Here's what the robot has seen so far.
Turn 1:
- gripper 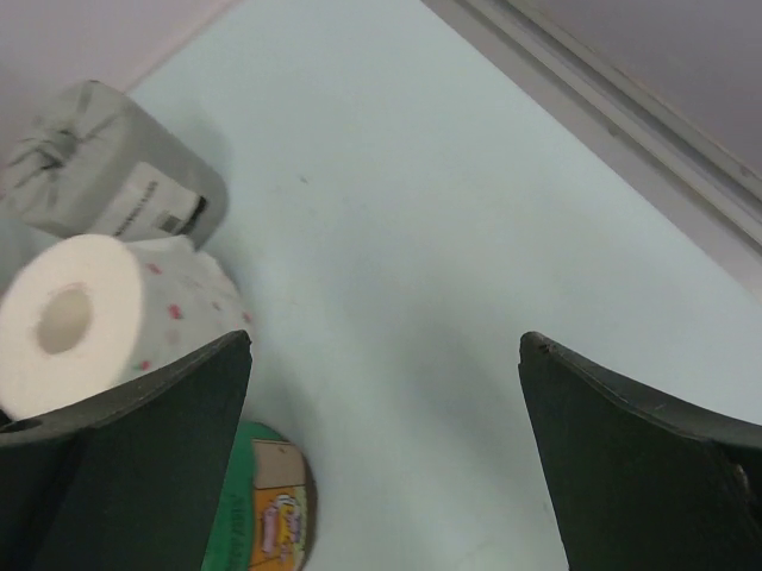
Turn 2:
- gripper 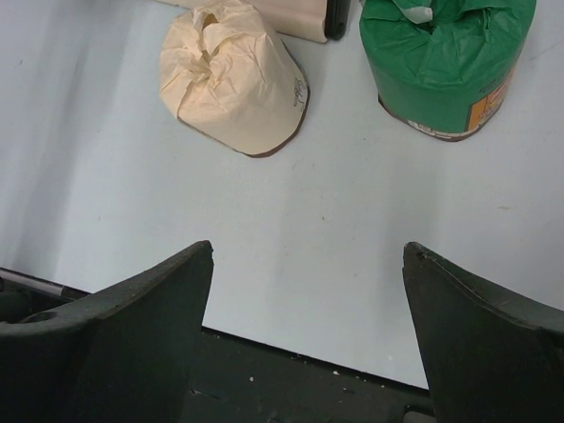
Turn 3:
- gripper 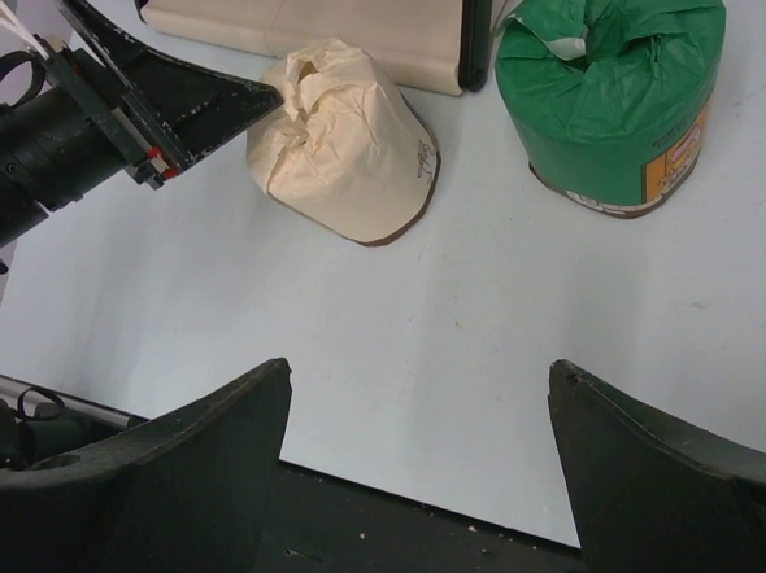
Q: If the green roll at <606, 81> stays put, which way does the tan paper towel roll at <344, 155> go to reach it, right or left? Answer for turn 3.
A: Right.
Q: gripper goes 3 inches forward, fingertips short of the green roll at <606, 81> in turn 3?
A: Yes.
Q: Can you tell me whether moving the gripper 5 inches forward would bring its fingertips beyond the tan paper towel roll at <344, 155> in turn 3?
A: No.
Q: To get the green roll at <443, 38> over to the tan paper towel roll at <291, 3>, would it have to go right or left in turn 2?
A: Left.
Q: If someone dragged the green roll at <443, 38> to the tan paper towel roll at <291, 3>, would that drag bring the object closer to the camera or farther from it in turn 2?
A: Farther.
